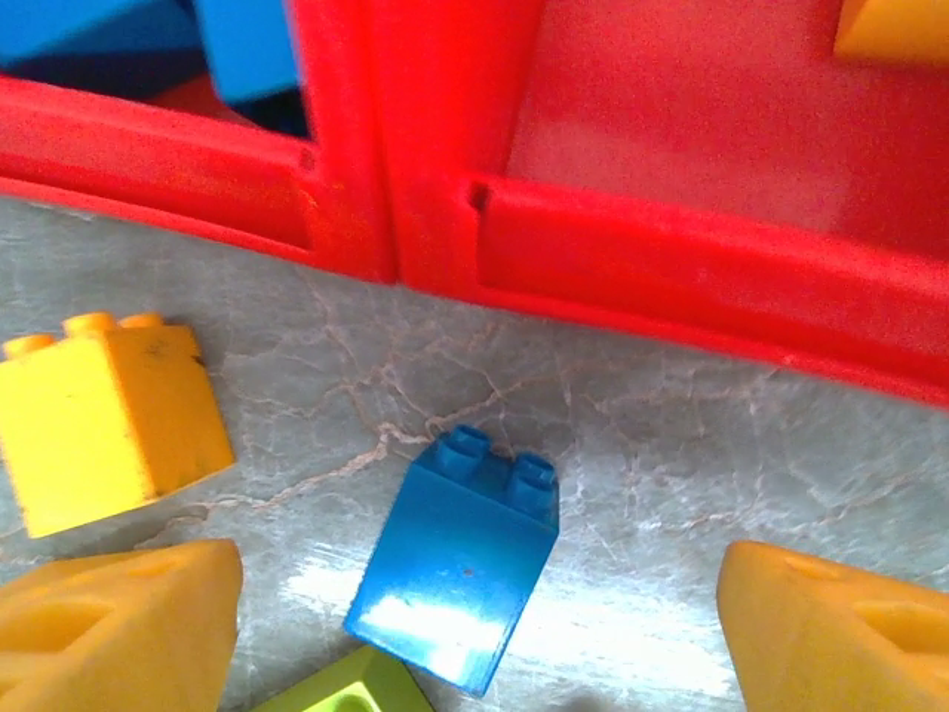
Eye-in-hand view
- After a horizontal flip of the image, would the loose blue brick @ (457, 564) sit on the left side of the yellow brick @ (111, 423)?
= yes
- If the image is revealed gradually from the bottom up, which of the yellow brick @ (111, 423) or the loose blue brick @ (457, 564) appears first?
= the loose blue brick
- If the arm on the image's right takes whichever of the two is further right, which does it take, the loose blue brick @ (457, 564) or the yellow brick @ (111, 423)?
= the loose blue brick
